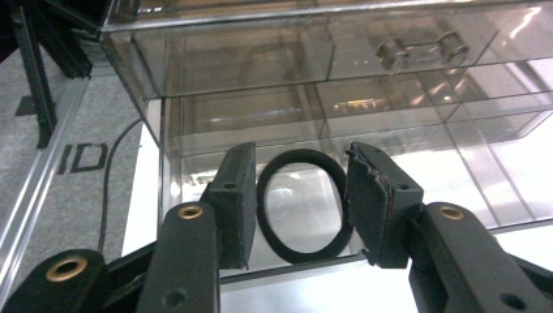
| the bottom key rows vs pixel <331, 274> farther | Not visible |
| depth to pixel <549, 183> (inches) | 7.2 |
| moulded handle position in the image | <423, 48> |
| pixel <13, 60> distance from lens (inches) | 49.1 |
